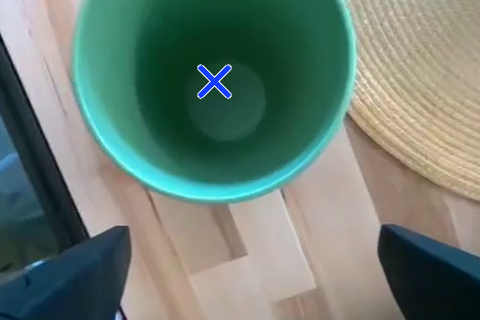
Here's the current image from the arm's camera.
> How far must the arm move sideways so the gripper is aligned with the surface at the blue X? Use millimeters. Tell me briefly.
Estimate: 19 mm to the left.
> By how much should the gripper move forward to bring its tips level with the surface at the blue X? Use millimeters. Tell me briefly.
The surface at the blue X: 143 mm.
